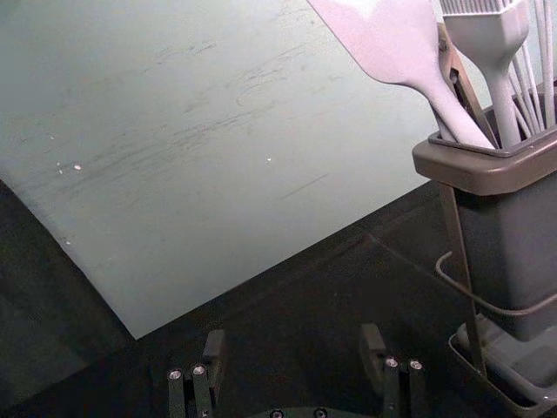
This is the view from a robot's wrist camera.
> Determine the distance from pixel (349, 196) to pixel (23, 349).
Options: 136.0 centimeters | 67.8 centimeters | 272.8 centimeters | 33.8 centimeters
67.8 centimeters
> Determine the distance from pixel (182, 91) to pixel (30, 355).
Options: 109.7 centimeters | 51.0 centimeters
51.0 centimeters
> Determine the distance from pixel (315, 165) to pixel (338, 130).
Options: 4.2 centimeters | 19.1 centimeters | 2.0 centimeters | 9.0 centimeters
9.0 centimeters
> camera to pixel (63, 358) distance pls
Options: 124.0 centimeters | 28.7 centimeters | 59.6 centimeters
59.6 centimeters
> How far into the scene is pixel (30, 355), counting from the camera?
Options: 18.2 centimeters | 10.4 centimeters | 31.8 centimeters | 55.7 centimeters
55.7 centimeters
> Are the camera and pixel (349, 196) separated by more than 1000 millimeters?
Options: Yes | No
No
